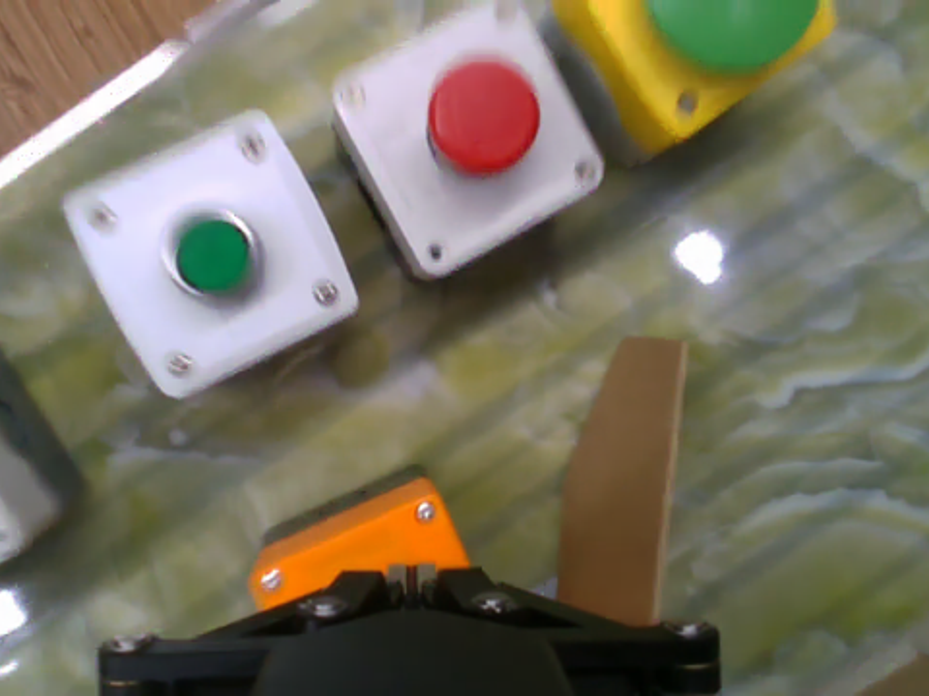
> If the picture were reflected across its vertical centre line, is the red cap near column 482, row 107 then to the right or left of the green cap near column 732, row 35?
Right.
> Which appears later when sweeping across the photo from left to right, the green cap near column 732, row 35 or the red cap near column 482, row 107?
The green cap.
